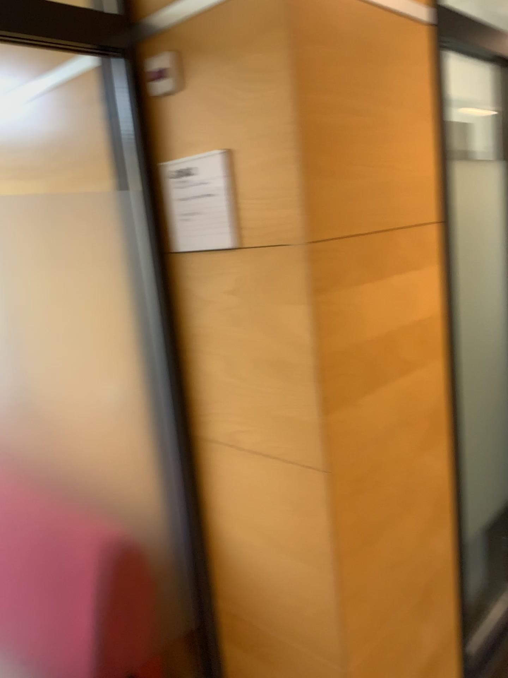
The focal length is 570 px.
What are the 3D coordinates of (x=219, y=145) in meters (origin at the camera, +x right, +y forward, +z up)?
(-0.07, 1.25, 0.41)

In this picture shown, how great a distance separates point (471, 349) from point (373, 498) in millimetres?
670

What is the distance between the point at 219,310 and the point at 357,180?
0.44 m

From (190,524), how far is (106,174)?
3.27ft

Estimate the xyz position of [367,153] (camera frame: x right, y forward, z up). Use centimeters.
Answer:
(27, 132, 41)

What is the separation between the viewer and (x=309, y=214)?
1.17m

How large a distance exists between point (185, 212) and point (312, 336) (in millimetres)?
447

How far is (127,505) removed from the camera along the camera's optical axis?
1477 mm

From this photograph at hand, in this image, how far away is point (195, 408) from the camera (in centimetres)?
150

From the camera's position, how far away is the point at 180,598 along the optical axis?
63.6 inches

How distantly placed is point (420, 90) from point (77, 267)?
3.24ft

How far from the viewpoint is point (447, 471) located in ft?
5.51

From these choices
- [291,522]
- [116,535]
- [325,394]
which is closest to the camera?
[325,394]

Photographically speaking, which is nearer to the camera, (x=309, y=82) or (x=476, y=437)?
(x=309, y=82)

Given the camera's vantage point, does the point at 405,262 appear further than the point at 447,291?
No

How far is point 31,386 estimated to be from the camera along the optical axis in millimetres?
1253

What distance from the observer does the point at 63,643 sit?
1.43 metres

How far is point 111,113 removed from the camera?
1.45 metres

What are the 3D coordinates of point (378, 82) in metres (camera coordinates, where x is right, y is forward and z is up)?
(0.29, 1.33, 0.58)

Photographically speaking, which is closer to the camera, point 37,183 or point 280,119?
point 280,119

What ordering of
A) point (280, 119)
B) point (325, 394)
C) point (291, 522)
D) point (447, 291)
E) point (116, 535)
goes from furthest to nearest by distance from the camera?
1. point (447, 291)
2. point (116, 535)
3. point (291, 522)
4. point (325, 394)
5. point (280, 119)

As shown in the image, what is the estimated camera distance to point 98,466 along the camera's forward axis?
1.40m

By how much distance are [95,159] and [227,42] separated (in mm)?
576
